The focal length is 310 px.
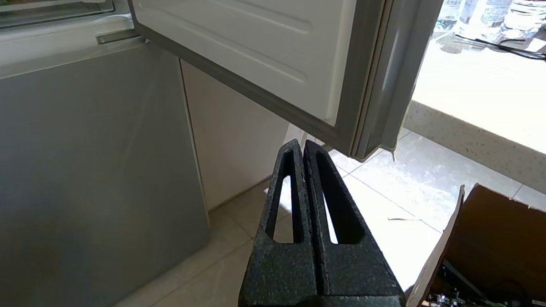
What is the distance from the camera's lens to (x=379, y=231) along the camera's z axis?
4.236 ft

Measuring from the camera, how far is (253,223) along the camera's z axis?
48.37 inches

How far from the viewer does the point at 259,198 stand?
1327 millimetres

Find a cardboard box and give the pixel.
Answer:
[508,244]

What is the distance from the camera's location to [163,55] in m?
0.704
